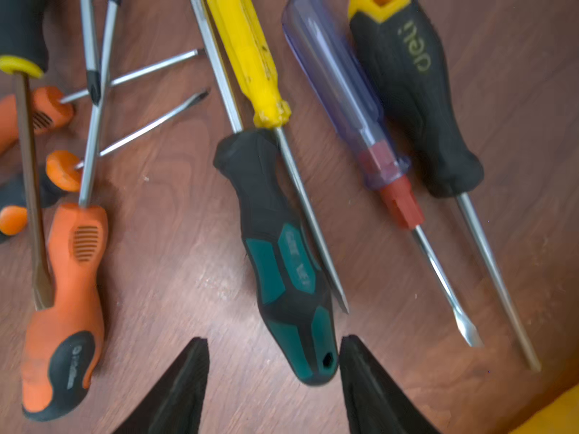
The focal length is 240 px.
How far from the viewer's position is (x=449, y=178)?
0.342ft

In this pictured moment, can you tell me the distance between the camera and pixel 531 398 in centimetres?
13.4

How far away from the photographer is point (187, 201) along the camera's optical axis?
0.118 meters

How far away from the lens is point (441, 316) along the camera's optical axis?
12.8 centimetres

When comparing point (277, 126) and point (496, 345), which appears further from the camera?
point (496, 345)

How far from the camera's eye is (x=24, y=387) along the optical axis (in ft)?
0.363

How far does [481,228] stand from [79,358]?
0.653 feet

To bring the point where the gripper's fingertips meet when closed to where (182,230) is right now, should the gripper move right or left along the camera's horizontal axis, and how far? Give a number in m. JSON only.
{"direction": "left", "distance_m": 0.050}

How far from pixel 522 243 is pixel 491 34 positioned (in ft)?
0.299

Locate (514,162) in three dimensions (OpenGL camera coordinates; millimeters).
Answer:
(105, 24, -120)

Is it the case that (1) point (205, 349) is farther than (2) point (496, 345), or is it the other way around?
(2) point (496, 345)

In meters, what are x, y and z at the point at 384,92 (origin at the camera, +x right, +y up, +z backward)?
(0.040, 0.049, -0.103)

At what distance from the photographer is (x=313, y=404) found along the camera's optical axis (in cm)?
13.6

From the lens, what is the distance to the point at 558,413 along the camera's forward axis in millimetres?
126

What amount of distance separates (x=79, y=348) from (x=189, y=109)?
0.395ft

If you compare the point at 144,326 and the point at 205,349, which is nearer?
the point at 205,349

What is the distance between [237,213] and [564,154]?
0.156m

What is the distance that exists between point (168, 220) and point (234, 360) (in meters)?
0.078

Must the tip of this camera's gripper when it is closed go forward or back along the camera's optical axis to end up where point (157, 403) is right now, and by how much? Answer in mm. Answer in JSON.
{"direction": "back", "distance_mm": 28}

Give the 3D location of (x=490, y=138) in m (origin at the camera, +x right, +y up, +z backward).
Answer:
(0.093, 0.034, -0.118)

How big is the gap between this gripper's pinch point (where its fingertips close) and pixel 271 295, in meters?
0.021

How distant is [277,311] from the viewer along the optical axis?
0.309ft

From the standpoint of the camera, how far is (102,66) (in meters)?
0.105

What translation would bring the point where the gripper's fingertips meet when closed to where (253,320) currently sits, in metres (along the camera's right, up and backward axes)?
(-0.015, -0.002, -0.033)

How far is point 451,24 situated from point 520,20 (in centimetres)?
2.9
